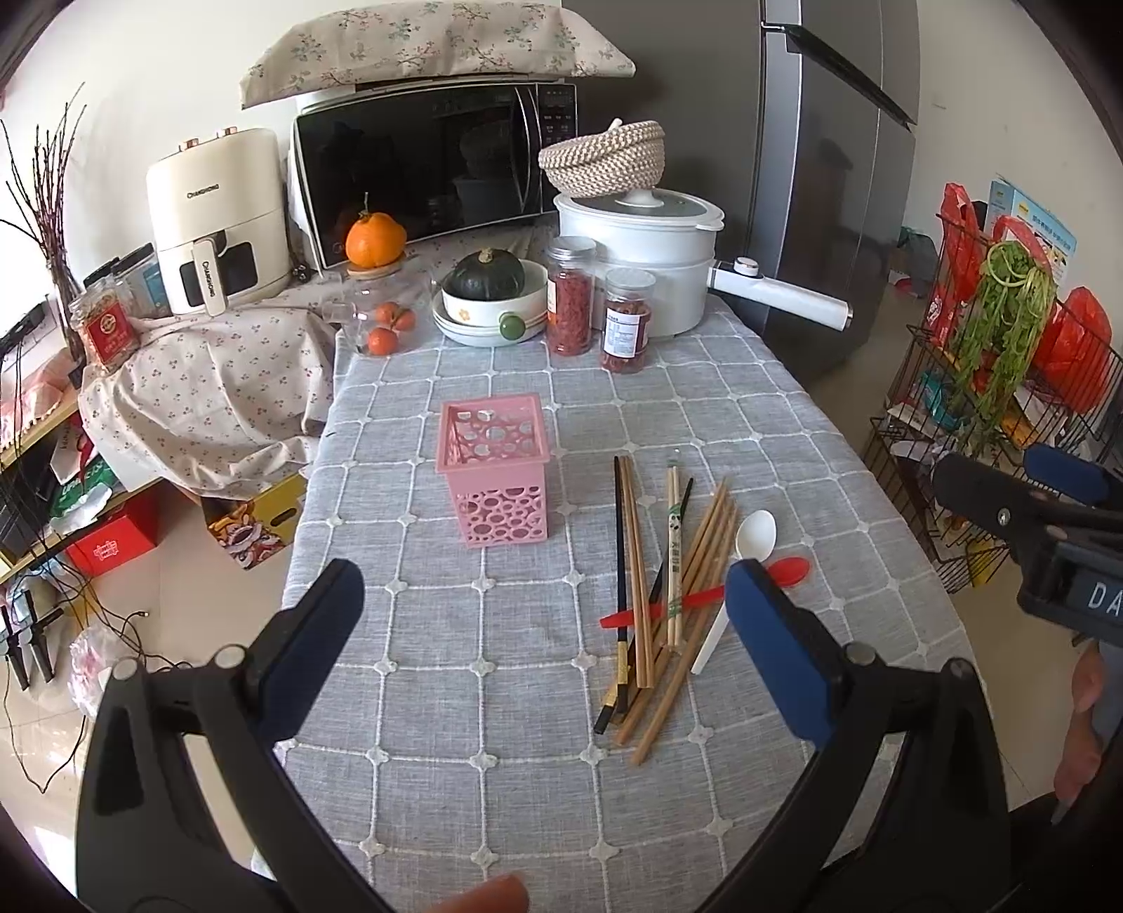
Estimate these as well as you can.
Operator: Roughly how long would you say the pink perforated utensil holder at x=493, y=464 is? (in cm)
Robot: 11.5 cm
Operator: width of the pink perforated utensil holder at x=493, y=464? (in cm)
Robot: 6.7 cm
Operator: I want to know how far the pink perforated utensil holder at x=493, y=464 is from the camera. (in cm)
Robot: 28.1 cm
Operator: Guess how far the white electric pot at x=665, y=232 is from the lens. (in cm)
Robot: 44.8 cm
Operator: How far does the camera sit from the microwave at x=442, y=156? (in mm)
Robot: 525 mm
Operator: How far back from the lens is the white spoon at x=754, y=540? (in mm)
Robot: 326 mm
